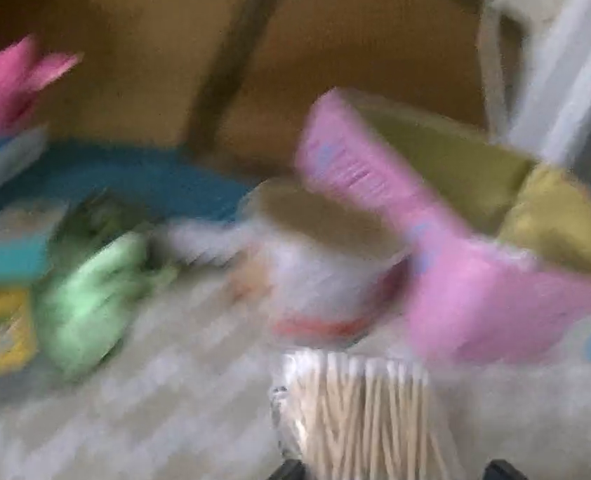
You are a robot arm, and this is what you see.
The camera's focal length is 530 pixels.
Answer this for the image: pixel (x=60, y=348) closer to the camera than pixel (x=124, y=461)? no
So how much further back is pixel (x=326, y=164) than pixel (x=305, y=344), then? about 0.182 m
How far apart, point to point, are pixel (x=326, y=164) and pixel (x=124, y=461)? about 0.316 m
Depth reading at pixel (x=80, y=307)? about 0.224 m
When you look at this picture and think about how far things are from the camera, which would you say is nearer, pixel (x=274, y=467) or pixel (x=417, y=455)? pixel (x=417, y=455)
